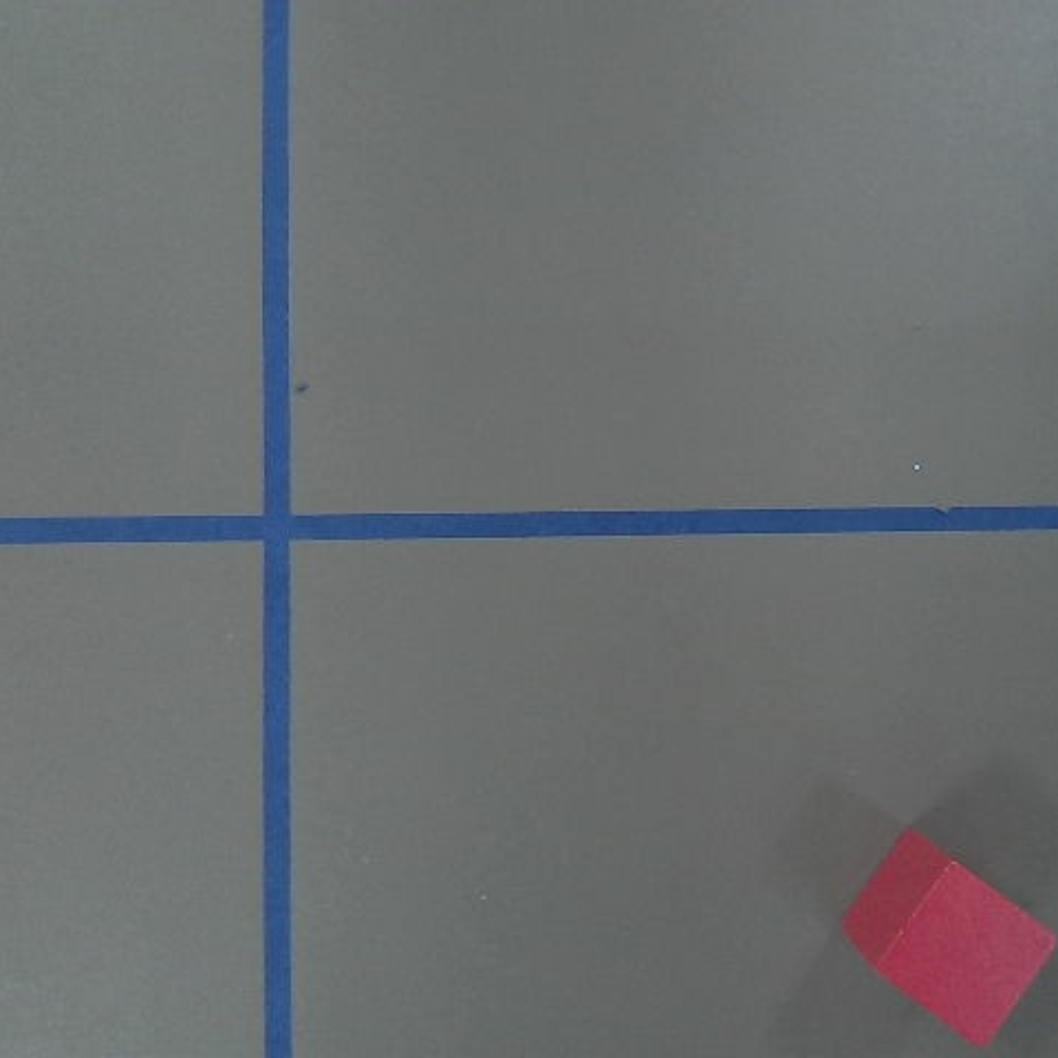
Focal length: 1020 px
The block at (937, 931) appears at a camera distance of 37.0cm.
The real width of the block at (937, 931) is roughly 4.7cm.
